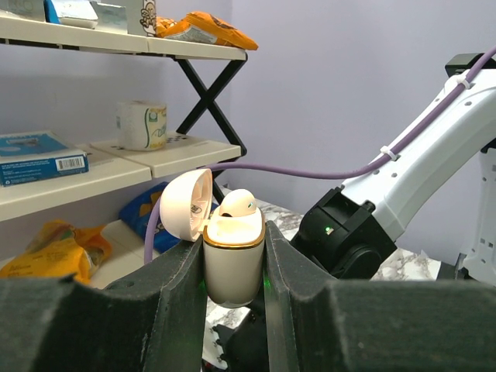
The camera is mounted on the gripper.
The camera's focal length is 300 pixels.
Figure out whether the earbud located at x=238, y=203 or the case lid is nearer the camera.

the case lid

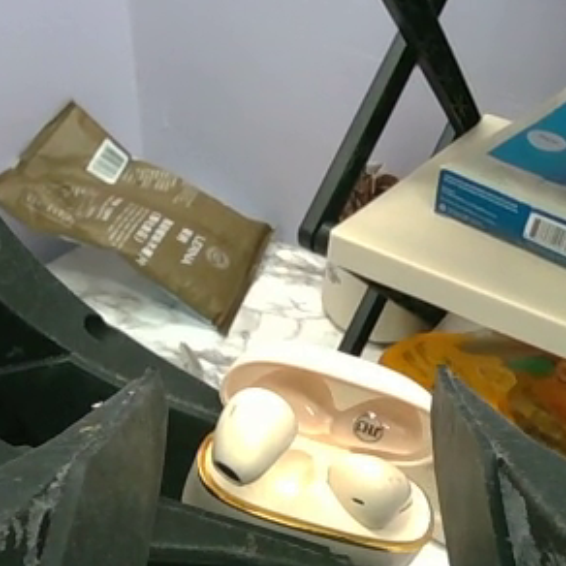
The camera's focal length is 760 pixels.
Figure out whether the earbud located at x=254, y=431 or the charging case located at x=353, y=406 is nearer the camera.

the earbud

